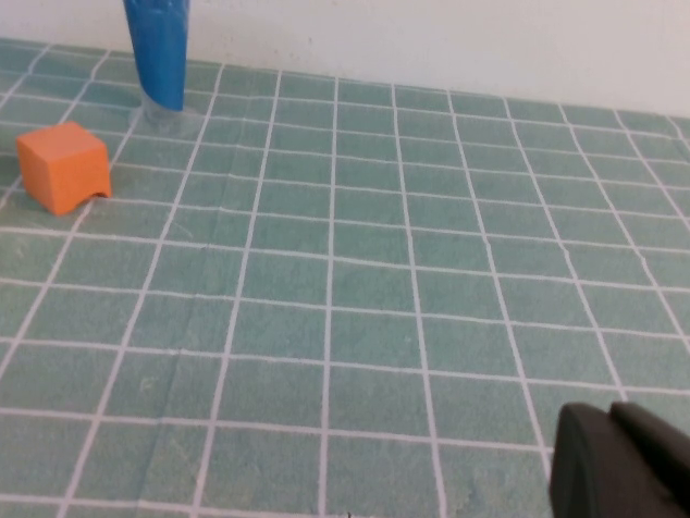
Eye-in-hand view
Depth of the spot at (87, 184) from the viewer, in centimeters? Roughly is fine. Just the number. 39
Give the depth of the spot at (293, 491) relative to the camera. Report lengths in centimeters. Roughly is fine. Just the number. 27
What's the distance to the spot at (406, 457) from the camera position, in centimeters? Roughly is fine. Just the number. 29
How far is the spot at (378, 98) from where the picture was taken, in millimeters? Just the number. 563
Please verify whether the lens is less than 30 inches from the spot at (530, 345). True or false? True
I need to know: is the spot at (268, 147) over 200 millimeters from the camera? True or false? True
